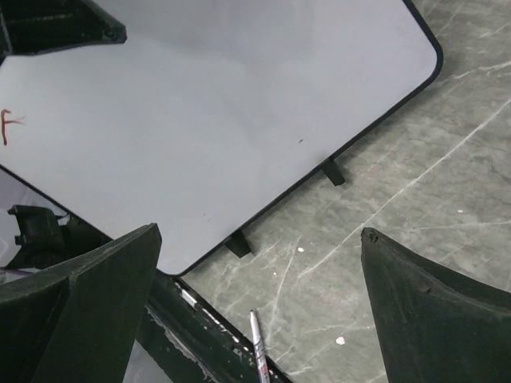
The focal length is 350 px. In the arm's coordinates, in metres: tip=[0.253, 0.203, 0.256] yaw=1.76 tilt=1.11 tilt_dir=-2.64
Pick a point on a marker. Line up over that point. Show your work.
Marker: at (261, 359)
Where the gripper would land: (392, 238)
Offset right in the picture ≈ -0.156 m
Offset up in the picture ≈ -0.142 m
Picture right, in the arm's axes = (cos(yaw), sin(yaw)) = (cos(1.76), sin(1.76)) = (-0.188, 0.982)
Picture up, in the arm's axes = (-sin(yaw), cos(yaw)) = (-0.982, -0.188)
Move = offset right * picture right + offset up * picture up = -0.156 * (-0.188, 0.982) + (-0.142) * (-0.982, -0.188) = (0.169, -0.126) m
Goal = tip + move = (0.253, 0.203) + (0.169, -0.126) = (0.422, 0.077) m
Distance to move = sqrt(0.169^2 + (-0.126)^2) = 0.211 m
Lined up already (within 0.02 m)? 0.211 >= 0.02, so no
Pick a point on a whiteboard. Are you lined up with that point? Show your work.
Whiteboard: at (181, 121)
Where the gripper would land: (392, 238)
Offset right in the picture ≈ -0.189 m
Offset up in the picture ≈ 0.125 m
Picture right, in the arm's axes = (cos(yaw), sin(yaw)) = (cos(1.76), sin(1.76)) = (-0.188, 0.982)
Picture up, in the arm's axes = (-sin(yaw), cos(yaw)) = (-0.982, -0.188)
Move = offset right * picture right + offset up * picture up = -0.189 * (-0.188, 0.982) + 0.125 * (-0.982, -0.188) = (-0.087, -0.209) m
Goal = tip + move = (0.253, 0.203) + (-0.087, -0.209) = (0.166, -0.006) m
Distance to move = sqrt((-0.087)^2 + (-0.209)^2) = 0.226 m
Lined up (within 0.02 m)? 0.226 >= 0.02, so no
